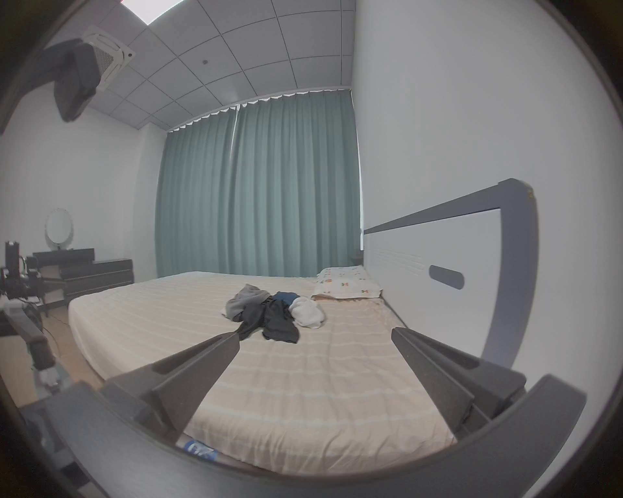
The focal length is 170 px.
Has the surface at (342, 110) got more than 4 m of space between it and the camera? No
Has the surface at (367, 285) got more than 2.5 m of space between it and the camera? No
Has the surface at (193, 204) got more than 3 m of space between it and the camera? No
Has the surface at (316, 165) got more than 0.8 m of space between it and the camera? Yes
